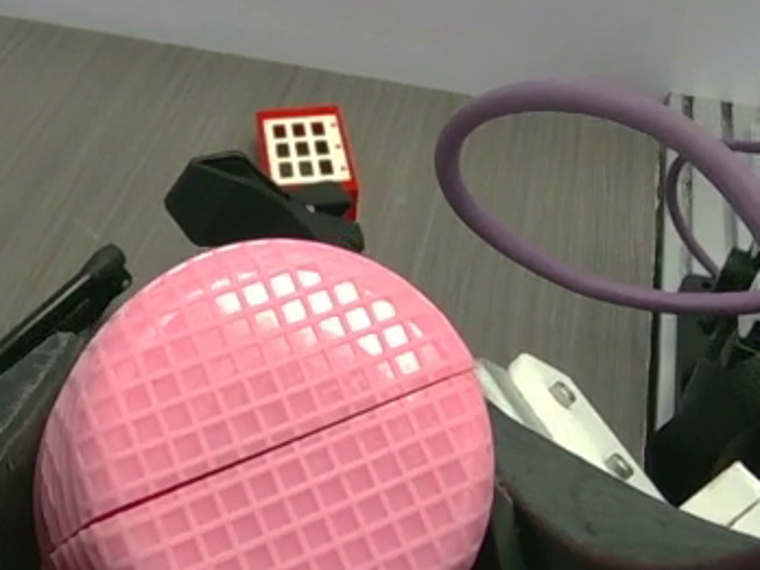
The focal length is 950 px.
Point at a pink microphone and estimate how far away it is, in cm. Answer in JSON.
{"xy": [267, 483], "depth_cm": 8.6}
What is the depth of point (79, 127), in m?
0.760
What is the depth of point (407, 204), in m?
0.691
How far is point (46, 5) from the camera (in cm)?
89.4
